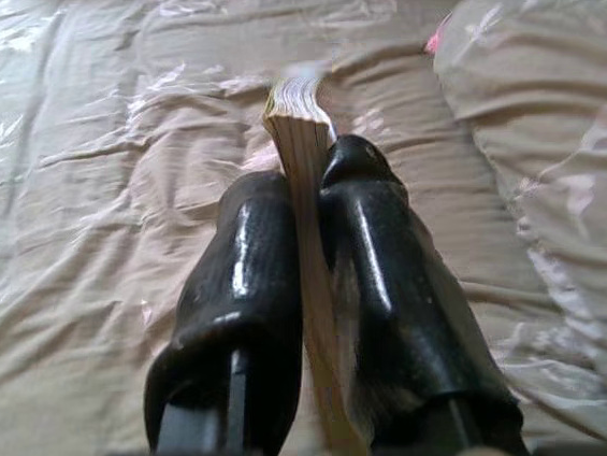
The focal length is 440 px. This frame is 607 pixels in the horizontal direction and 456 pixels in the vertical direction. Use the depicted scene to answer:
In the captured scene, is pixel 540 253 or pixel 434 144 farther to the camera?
pixel 434 144

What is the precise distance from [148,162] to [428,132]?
352 mm

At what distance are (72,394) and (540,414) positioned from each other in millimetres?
390

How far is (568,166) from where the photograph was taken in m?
0.368

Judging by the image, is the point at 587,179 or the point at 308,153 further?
the point at 587,179

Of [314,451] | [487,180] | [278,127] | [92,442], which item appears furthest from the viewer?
[487,180]

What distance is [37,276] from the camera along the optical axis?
1.468 ft

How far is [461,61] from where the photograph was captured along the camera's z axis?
49.9 centimetres

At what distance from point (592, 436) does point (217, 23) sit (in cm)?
72.9

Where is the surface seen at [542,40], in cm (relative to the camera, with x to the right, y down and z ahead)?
(24.4, -19.2, 44.2)

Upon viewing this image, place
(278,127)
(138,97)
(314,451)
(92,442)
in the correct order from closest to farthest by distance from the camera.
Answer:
(278,127), (314,451), (92,442), (138,97)

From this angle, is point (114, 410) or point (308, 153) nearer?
point (308, 153)

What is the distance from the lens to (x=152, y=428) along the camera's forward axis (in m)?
0.075

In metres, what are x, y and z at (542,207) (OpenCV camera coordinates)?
(0.211, -0.018, 0.382)

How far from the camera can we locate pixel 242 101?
0.598 meters

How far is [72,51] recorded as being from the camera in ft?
2.285

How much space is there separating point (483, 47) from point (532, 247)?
229 millimetres

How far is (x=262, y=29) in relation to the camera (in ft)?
2.287

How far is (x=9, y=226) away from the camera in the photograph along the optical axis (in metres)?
0.492

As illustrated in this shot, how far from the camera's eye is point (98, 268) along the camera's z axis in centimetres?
44.9

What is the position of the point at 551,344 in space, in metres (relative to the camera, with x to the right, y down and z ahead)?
(0.207, 0.098, 0.361)

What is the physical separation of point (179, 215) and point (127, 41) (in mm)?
396

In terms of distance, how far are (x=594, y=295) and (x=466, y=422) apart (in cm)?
32.9
